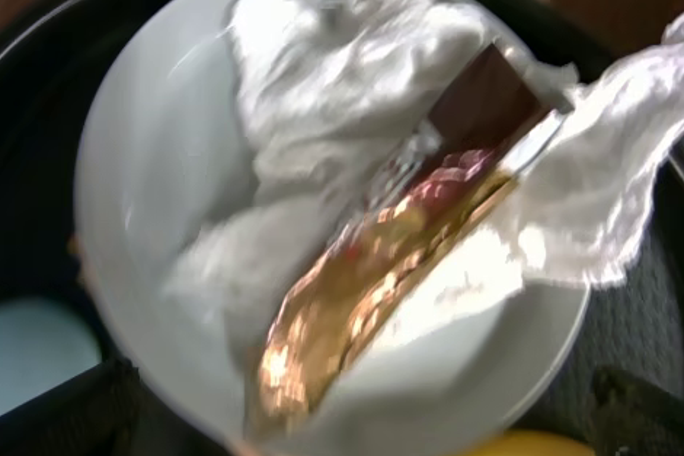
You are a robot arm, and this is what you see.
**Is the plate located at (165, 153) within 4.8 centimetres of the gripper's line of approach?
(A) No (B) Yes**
A

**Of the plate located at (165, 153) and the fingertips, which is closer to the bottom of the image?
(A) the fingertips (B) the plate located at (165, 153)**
A

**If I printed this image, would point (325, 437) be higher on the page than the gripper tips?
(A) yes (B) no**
B

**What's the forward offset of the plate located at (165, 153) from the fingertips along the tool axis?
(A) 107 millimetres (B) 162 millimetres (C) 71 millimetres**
A

